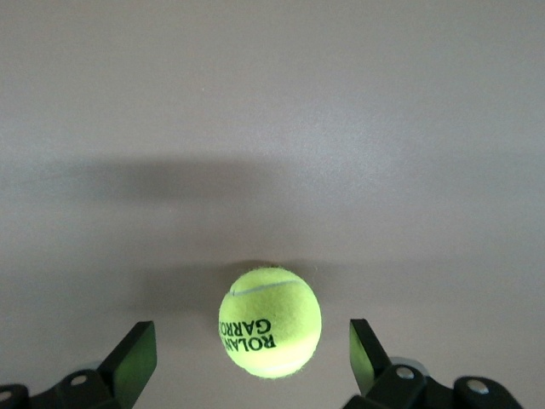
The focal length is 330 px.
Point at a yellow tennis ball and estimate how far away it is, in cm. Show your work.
Location: (269, 310)
Endpoints: (270, 267), (270, 377)
Size in pixels = 377 - 267 = 110 px
Physical size ~ 6.6 cm
Distance = focal length * physical size / size in pixels = 330 * 6.6 / 110 = 19.8 cm
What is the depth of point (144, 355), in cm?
13.6
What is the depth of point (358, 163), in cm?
23.9
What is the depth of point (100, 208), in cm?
23.2
